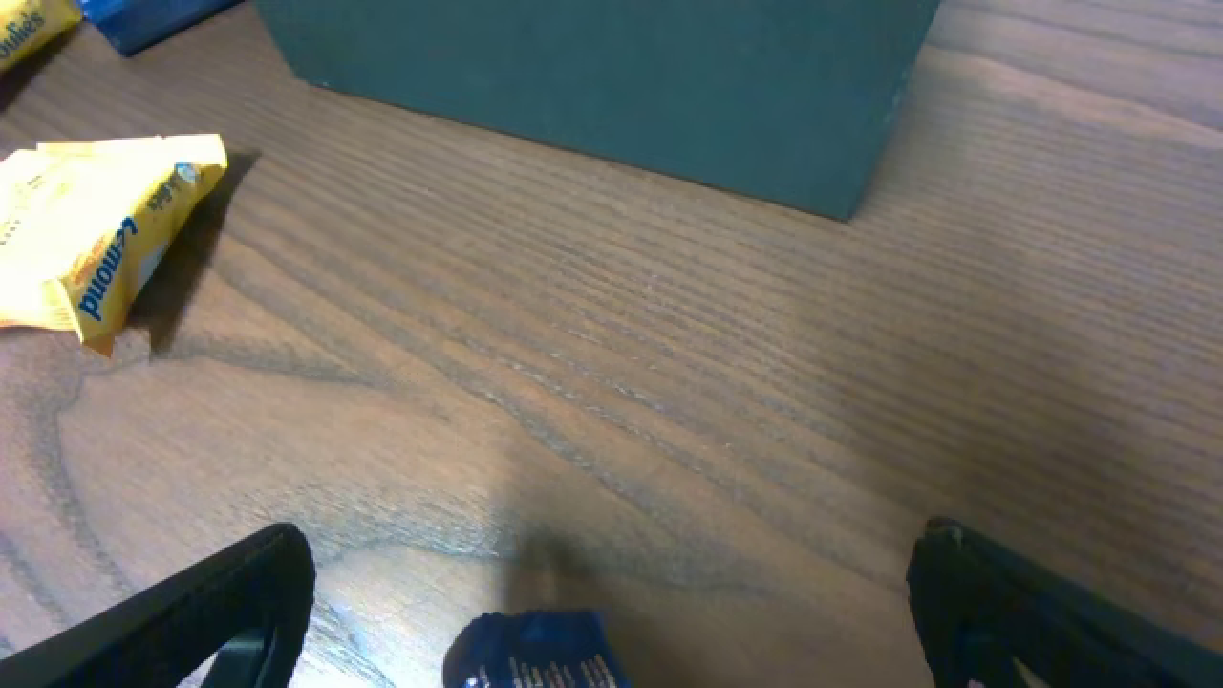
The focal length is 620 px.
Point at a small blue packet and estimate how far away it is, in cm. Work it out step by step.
Location: (537, 648)
Edge pixels: (450, 649), (608, 649)
Size in the image = 608 - 450 = 158 px
Actual size ≈ 3.1 cm
Depth = focal length * actual size / size in the image = 620 * 3.1 / 158 = 12.2 cm
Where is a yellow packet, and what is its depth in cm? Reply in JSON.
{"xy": [100, 197], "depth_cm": 17.6}
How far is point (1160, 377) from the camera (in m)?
0.157
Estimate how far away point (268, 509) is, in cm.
15.5
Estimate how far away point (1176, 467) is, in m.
0.146
